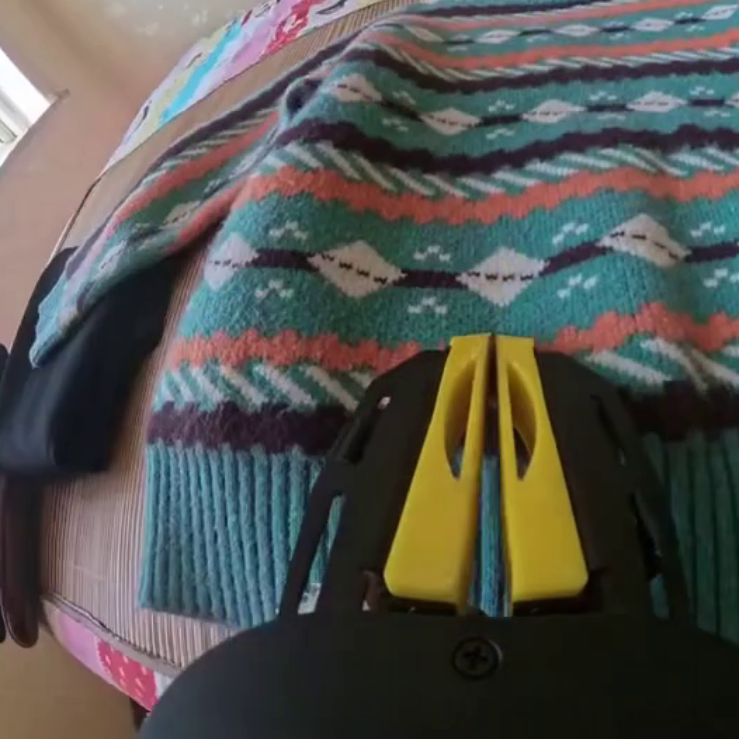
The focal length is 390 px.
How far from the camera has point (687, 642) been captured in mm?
37

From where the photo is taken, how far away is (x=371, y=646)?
0.170 ft

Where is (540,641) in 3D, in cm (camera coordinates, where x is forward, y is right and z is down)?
(4.6, 2.1, 4.0)

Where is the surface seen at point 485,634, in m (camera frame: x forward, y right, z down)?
(0.049, 0.014, 0.039)

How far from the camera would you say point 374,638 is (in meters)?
0.053

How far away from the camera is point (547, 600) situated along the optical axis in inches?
2.27

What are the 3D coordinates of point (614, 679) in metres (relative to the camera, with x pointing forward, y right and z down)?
(0.038, 0.030, 0.044)

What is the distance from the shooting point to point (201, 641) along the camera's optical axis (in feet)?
0.724

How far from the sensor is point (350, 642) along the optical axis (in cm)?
5.3

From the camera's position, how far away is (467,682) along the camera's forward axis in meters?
0.044

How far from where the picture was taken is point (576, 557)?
0.060 metres

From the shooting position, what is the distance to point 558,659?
4.3cm
